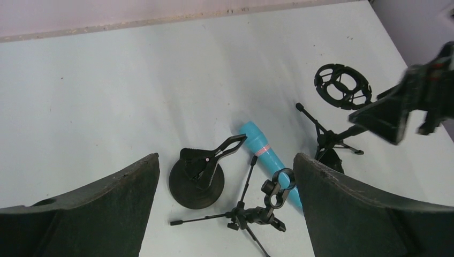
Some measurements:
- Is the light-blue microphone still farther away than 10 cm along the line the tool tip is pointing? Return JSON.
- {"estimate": true}
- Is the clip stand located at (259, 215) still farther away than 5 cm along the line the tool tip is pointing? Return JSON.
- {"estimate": false}
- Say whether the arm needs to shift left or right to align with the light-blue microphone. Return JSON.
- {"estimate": "right"}
